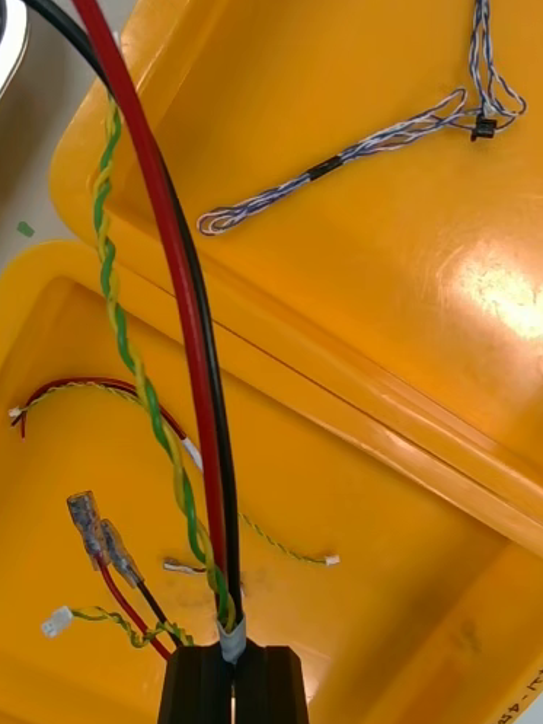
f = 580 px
From the look of it, the spot at (238, 463) is 32.0 centimeters from the camera.
From the look of it, the spot at (434, 284) is 31.6 centimeters from the camera.
Along the camera's viewing axis, the spot at (191, 595) is 33.7 centimeters out.
Of the two, the spot at (185, 21) and the spot at (181, 118), the one nearest the camera is the spot at (185, 21).
In camera coordinates, the spot at (399, 233) has a depth of 30.7 centimeters.
Relative to the camera, the spot at (520, 641) sits at a depth of 32.0 centimeters.
In the real scene, the spot at (181, 118) and the spot at (399, 233) are separated by 12.4 centimeters, point to point.
The 3D distance between the spot at (238, 463) and the spot at (185, 21) comes to 21.2 centimeters.
